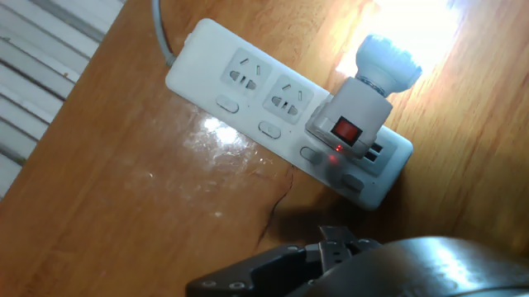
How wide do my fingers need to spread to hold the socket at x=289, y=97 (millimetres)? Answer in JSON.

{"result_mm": 34}

